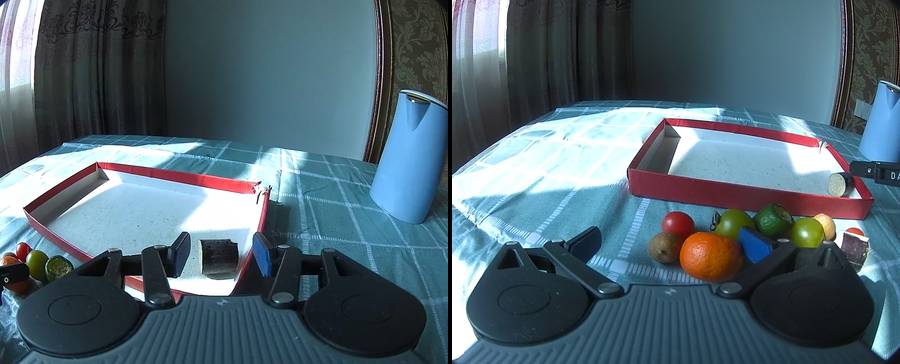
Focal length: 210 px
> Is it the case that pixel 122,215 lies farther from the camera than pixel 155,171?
No
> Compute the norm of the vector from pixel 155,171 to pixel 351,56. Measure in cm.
The estimated distance from pixel 351,56 to pixel 155,171 is 97.8 centimeters.
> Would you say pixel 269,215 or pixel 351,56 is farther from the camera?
In terms of distance to the camera, between pixel 269,215 and pixel 351,56 the larger belongs to pixel 351,56.
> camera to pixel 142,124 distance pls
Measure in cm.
The distance between the lens and pixel 142,124 is 121.1 centimeters.
